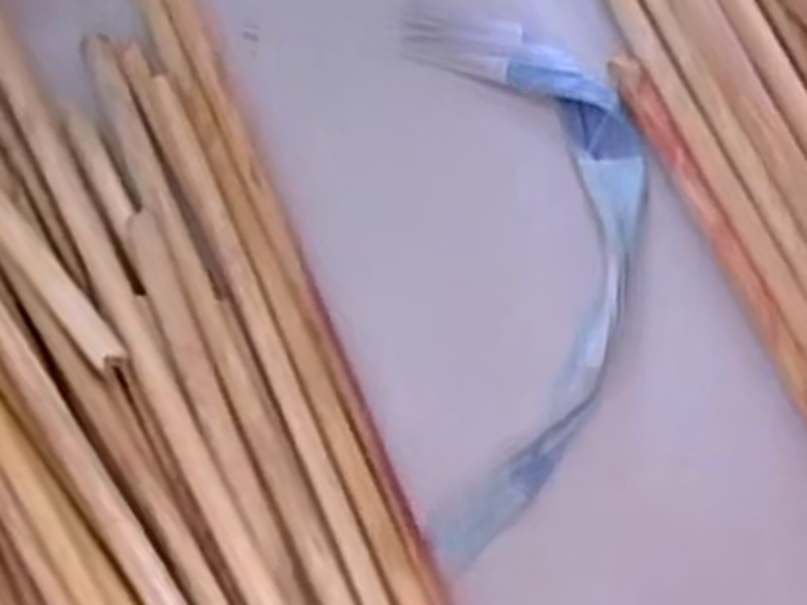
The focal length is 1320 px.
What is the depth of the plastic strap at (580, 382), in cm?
50.8
